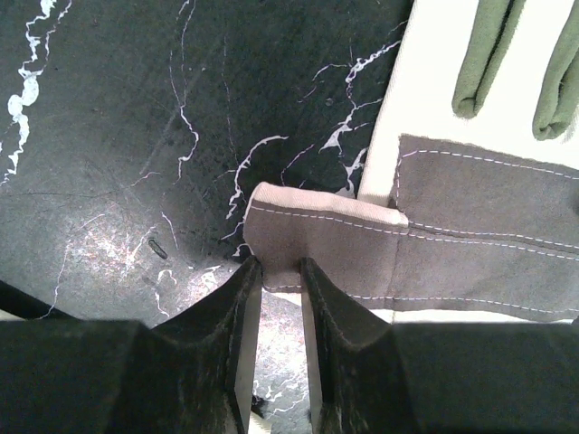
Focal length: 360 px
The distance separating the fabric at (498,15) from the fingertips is 123 millimeters.
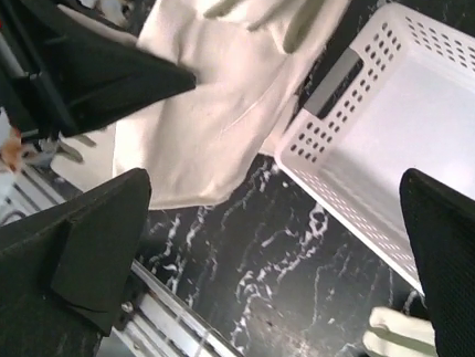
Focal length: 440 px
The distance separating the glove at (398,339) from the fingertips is 335 millimeters.
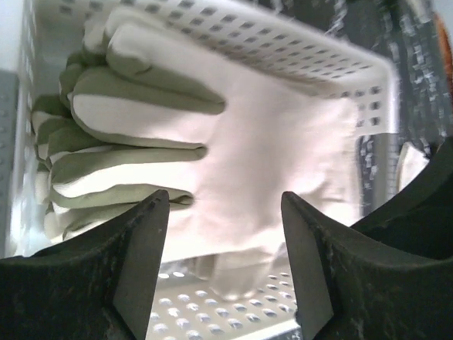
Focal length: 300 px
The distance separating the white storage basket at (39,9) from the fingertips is 157 millimeters.
